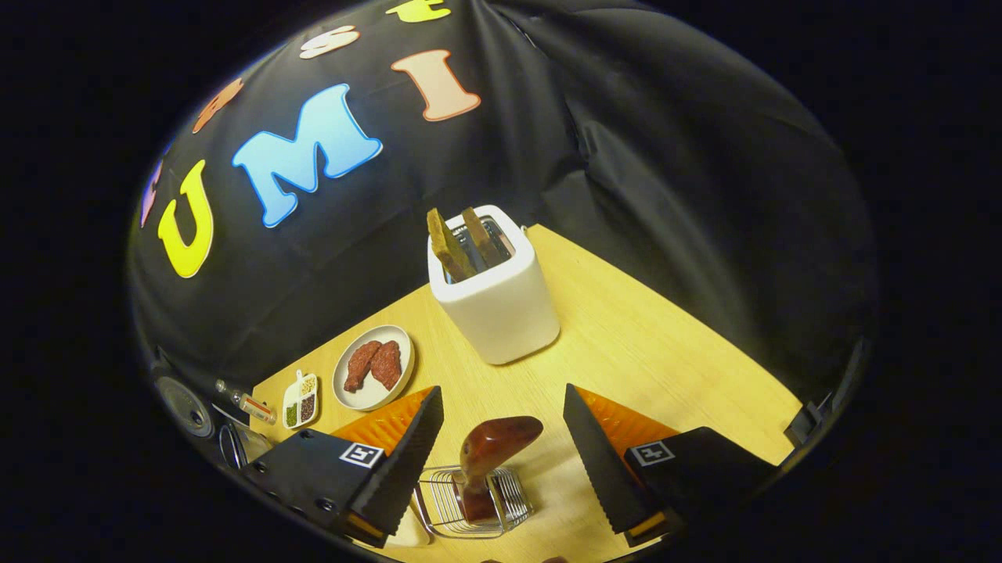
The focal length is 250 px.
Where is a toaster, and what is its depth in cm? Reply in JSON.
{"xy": [497, 293], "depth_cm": 25.0}
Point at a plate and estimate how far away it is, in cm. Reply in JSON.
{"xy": [368, 399], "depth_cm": 34.6}
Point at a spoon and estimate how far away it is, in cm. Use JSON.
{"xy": [489, 453], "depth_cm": 9.1}
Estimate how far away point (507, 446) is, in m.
0.092
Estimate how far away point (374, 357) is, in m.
0.409
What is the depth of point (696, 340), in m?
0.248
